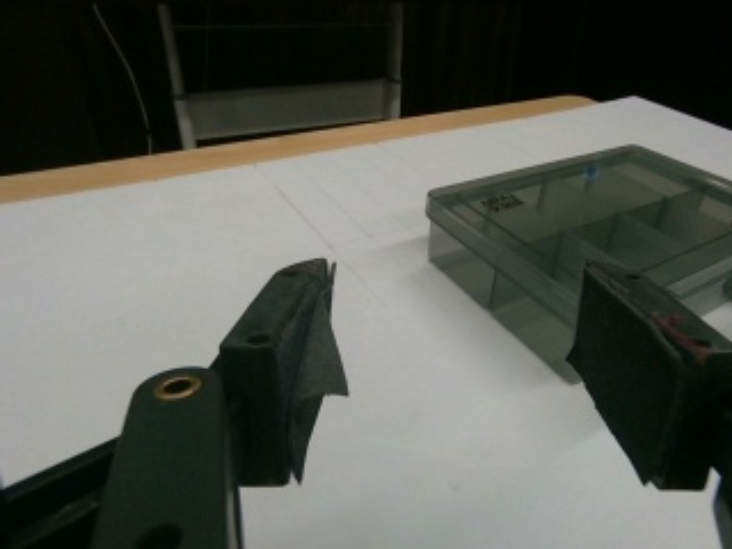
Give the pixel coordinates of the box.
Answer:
[618,234]

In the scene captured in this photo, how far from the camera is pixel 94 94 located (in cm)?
134.2

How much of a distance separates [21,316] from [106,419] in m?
0.091

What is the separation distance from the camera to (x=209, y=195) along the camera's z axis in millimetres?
542

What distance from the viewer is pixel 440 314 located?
1.262 feet

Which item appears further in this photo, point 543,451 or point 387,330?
point 387,330

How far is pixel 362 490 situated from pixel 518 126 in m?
0.654

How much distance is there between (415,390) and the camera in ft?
1.065

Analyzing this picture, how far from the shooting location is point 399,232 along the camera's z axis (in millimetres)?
485

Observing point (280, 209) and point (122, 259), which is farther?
point (280, 209)

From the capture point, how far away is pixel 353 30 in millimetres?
1272

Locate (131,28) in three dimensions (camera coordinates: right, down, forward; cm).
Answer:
(-53.1, -56.0, 117.0)

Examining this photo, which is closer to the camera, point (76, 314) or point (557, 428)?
point (557, 428)

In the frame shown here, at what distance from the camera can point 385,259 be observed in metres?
0.445

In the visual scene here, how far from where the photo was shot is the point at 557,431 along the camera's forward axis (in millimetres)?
295

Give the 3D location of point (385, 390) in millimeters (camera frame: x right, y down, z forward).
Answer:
(13, 75, 324)

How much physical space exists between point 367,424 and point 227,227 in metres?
0.267

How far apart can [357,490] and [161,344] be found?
16.7 centimetres
